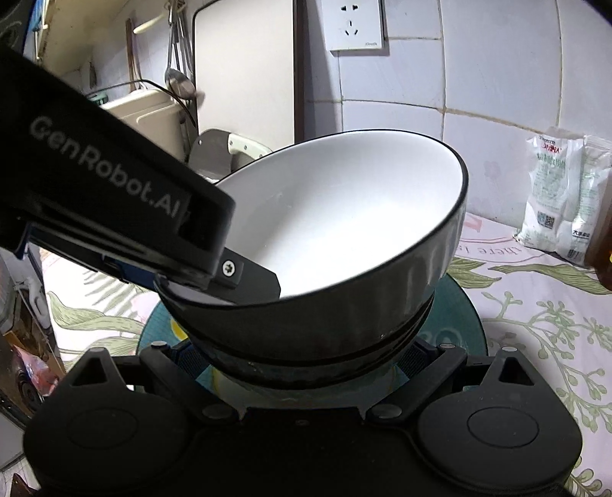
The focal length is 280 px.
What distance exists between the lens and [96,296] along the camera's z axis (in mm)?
243

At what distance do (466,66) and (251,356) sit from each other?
37.6cm

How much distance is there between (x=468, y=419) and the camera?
0.05 m

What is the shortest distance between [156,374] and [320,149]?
0.14m

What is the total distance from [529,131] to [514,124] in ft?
0.07

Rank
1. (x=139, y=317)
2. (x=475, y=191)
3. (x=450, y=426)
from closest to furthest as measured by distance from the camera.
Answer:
(x=450, y=426) < (x=139, y=317) < (x=475, y=191)

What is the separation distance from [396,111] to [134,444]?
1.347 feet

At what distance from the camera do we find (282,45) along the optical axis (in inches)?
12.90

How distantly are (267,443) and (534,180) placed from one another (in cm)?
34.5

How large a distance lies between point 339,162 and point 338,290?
0.352 feet

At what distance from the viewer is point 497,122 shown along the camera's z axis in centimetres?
25.5

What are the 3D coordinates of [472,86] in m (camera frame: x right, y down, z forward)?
(0.205, -0.214, 0.251)

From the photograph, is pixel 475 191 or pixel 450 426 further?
pixel 475 191

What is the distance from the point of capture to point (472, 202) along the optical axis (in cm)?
33.1

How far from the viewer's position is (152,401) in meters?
0.05

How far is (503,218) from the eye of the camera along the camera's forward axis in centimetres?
30.9

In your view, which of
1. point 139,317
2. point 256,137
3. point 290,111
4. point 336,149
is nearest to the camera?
point 336,149

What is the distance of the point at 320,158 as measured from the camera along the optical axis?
0.498ft

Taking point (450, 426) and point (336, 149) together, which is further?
point (336, 149)

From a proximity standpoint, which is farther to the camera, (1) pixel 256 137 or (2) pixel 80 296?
(1) pixel 256 137

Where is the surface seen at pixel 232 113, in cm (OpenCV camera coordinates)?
(-12.5, -26.2, 44.1)

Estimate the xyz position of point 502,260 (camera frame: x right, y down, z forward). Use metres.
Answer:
(0.211, -0.002, 0.249)

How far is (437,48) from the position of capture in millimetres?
248
